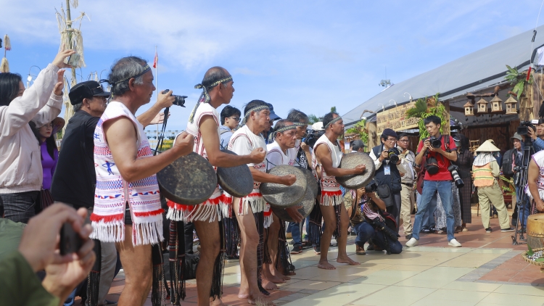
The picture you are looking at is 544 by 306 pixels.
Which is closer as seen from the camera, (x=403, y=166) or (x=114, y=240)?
(x=114, y=240)

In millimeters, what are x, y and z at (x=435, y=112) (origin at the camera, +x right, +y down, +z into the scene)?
(4033, -1010, 12469)

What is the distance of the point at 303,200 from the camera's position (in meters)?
5.62

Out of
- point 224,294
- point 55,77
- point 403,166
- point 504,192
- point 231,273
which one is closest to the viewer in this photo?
point 55,77

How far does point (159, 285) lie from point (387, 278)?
299 centimetres

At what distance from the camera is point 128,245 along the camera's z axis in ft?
9.34

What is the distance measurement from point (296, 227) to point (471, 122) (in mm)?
9770

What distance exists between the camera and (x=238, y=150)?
15.5 ft

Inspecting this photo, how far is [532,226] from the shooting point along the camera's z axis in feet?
15.9

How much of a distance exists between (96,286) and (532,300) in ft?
11.9

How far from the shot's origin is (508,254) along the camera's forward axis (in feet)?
22.1

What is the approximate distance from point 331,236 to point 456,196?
13.5 feet

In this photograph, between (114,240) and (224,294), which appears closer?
(114,240)

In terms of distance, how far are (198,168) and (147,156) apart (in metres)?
0.70

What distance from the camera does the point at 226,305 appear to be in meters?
4.47

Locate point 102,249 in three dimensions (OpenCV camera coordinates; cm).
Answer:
(-138, 78, 412)

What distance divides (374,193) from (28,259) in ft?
21.1

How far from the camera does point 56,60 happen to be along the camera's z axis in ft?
11.4

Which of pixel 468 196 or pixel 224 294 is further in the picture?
pixel 468 196

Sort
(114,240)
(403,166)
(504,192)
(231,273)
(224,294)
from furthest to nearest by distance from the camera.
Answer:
(504,192)
(403,166)
(231,273)
(224,294)
(114,240)

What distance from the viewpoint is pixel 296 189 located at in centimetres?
504

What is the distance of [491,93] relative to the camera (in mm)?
11477

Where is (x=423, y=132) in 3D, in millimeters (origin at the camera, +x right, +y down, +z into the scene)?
(3796, -519, 12695)
